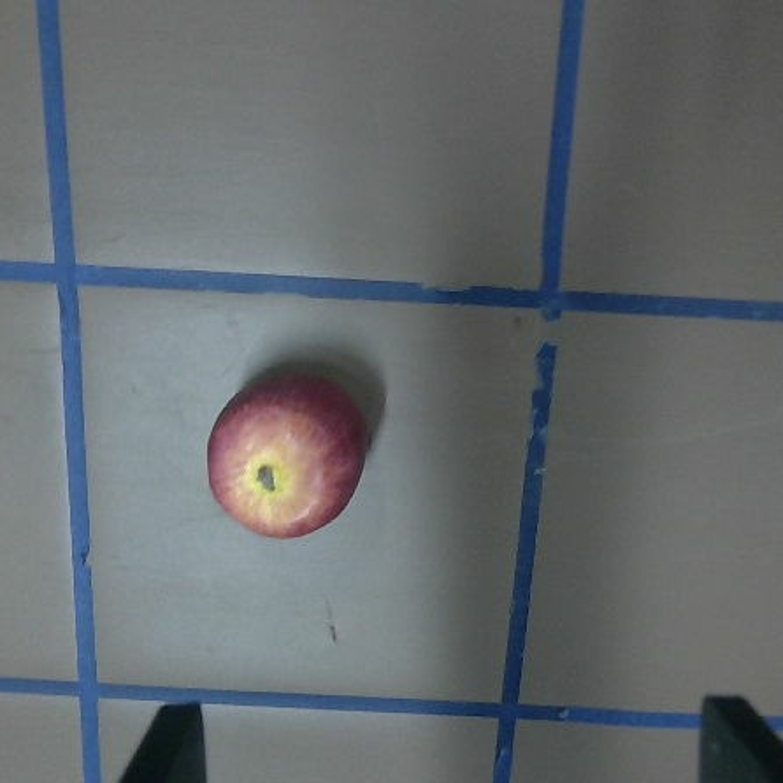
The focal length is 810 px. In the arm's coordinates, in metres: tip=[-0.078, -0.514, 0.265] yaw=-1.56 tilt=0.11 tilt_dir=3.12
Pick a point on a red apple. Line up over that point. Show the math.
Red apple: pixel (287, 446)
Spot straight below the gripper: (412, 420)
Error right in the picture ≈ -0.058 m
Error up in the picture ≈ 0.003 m
Picture right, in the arm's axes = (cos(yaw), sin(yaw)) = (cos(-1.56), sin(-1.56)) = (0.011, -1.000)
Picture up, in the arm's axes = (-sin(yaw), cos(yaw)) = (1.000, 0.011)
Move = error right × picture right + error up × picture up = -0.058 × (0.011, -1.000) + 0.003 × (1.000, 0.011) = (0.002, 0.058) m
Target = tip + move = (-0.078, -0.514) + (0.002, 0.058) = (-0.076, -0.456) m
Length of the move = √(0.002² + 0.058²) = 0.058 m
Already lined up (within 0.02 m)? 0.058 ≥ 0.02, so no
